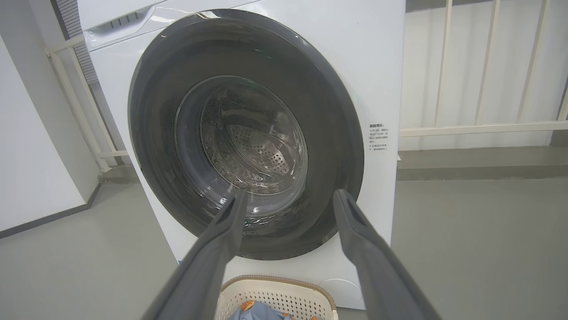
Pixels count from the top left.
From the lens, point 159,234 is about 944 millimeters away.
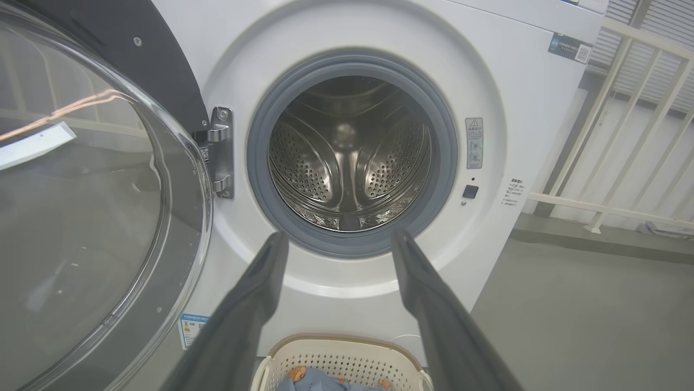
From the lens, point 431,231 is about 464 millimeters away.
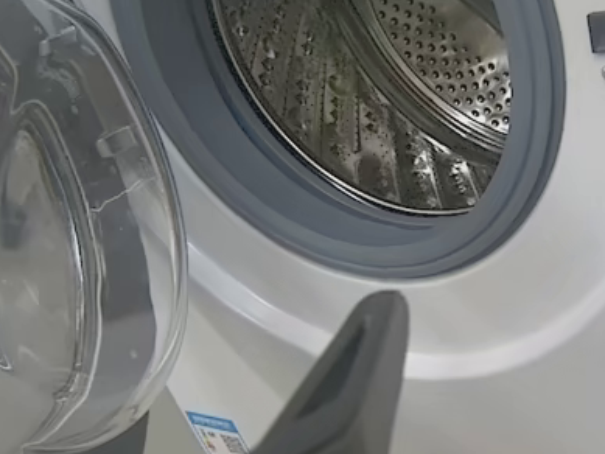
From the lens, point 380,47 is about 825 millimeters away.
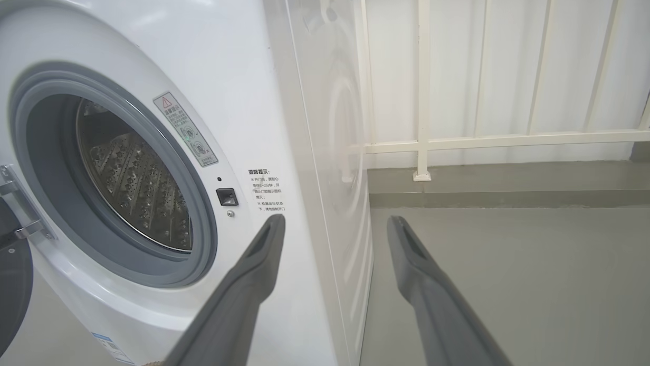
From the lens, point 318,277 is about 287 millimeters away.
